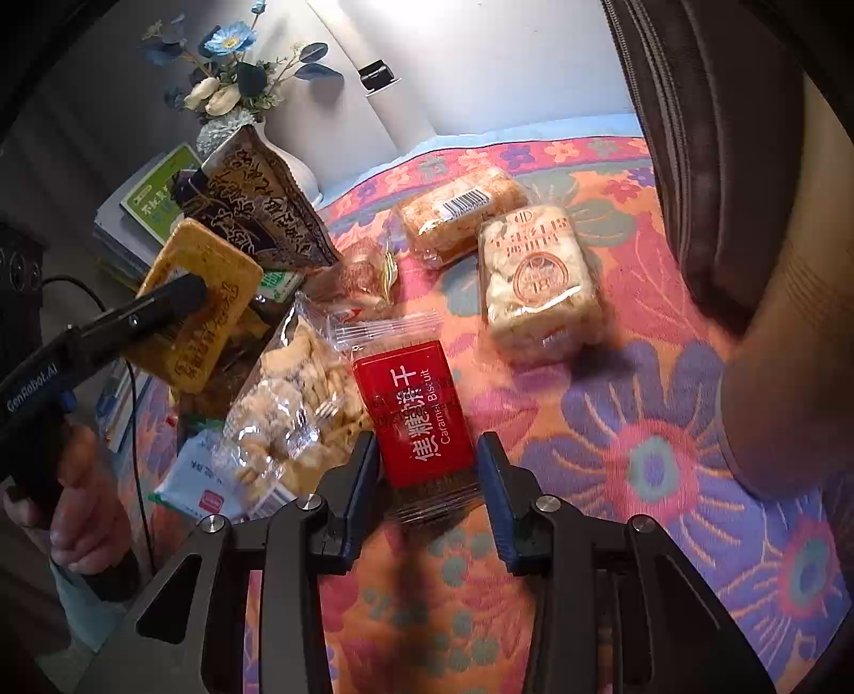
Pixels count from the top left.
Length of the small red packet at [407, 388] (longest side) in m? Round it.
It measures roughly 0.05m.
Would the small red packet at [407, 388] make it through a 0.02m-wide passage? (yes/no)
No.
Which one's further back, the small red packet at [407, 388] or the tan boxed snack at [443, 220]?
The tan boxed snack is more distant.
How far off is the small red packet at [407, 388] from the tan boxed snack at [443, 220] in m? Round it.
Roughly 0.11m.
